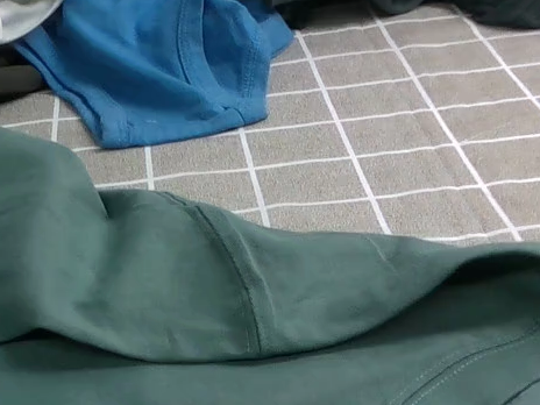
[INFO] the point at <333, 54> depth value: 605 mm
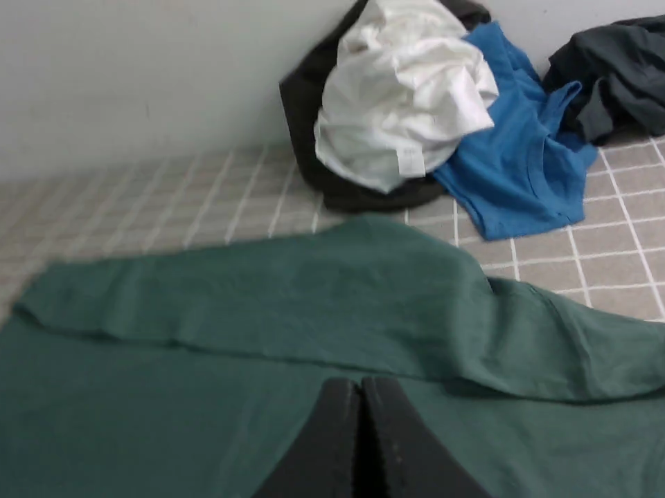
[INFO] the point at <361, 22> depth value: 649 mm
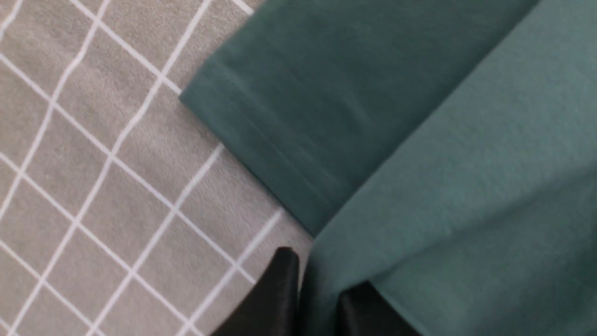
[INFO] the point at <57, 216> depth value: 215 mm
